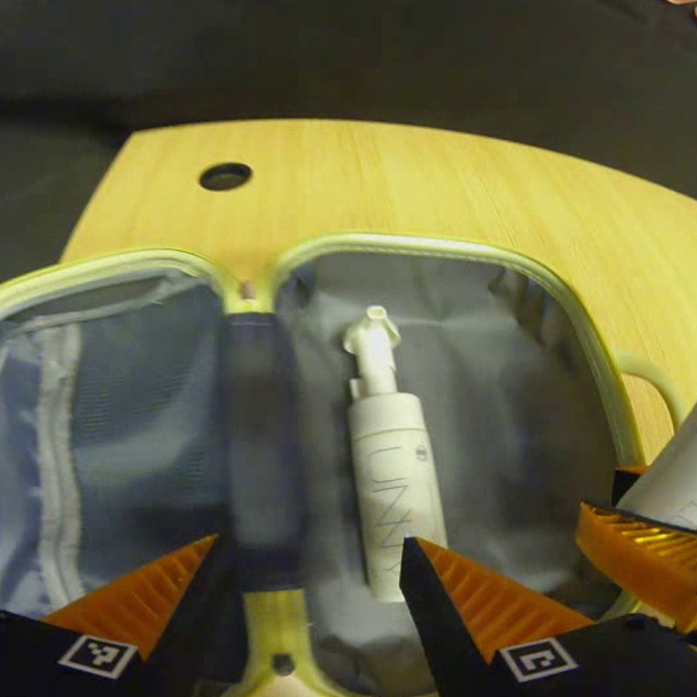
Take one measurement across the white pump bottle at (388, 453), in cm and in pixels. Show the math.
Physical size ≈ 4.5 cm
Opposite edges: (352, 458), (431, 449)
Size in pixels = sqrt((431 - 352)^2 + (458 - 449)^2) = 80 px
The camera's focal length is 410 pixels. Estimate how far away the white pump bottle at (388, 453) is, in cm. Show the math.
Distance = focal length * physical size / size in pixels = 410 * 4.5 / 80 = 23.1 cm
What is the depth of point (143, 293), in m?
0.253
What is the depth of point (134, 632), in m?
0.077
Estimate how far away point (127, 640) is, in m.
0.073
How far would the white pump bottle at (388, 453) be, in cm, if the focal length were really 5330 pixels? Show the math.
Distance = focal length * physical size / size in pixels = 5330 * 4.5 / 80 = 299.8 cm
